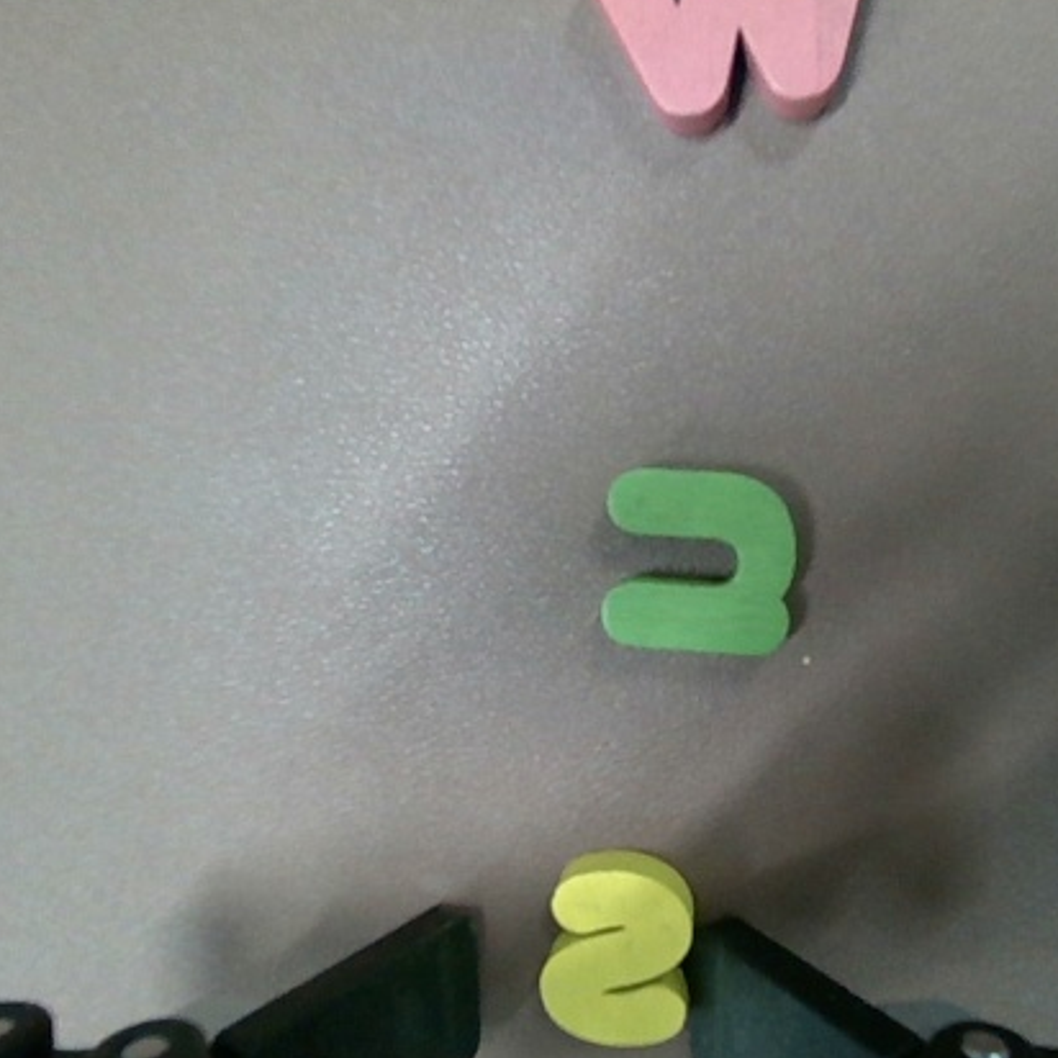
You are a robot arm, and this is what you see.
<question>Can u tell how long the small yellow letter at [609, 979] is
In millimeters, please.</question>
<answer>27 millimeters</answer>
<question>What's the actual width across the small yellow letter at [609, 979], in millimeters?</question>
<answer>18 millimeters</answer>
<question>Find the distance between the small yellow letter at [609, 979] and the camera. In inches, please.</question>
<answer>5.2 inches</answer>
